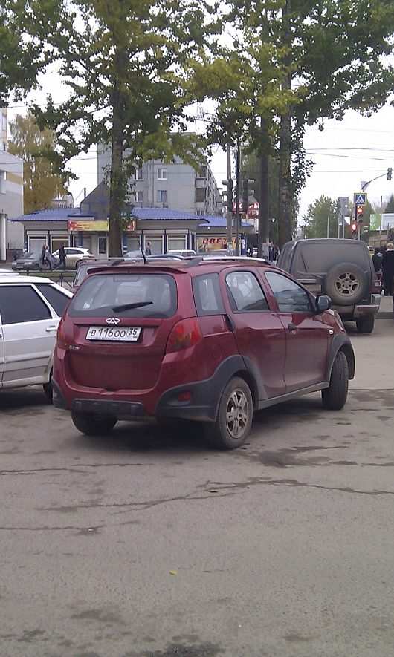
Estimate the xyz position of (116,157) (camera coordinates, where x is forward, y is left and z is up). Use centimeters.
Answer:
(2681, 254, 539)

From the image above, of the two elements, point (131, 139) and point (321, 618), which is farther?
point (131, 139)

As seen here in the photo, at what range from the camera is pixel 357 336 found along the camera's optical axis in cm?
1773

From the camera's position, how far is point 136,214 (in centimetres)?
6028

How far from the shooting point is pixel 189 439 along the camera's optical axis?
803cm

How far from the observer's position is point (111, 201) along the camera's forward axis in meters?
27.4

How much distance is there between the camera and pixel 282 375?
827 centimetres

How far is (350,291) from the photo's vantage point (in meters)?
16.7

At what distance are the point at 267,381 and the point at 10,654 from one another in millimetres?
4639

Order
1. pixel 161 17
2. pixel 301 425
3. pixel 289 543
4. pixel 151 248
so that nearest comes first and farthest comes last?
pixel 289 543, pixel 301 425, pixel 161 17, pixel 151 248

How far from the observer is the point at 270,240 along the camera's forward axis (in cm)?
7319

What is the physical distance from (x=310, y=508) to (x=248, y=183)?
976 inches

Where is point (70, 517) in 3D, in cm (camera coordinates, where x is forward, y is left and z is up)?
(563, 84, -125)

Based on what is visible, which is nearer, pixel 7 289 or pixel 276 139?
pixel 7 289

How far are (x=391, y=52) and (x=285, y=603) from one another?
2402cm

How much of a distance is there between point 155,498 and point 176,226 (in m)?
55.6

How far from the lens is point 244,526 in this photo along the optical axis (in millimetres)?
5410

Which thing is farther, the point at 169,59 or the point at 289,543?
the point at 169,59

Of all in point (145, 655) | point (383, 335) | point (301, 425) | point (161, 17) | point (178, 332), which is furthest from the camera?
point (161, 17)

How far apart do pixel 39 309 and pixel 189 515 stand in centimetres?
504

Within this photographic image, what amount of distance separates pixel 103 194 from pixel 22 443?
25900 millimetres

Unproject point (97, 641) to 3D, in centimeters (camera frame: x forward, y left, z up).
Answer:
(380, 45, -140)

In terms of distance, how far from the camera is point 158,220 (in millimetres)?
60406
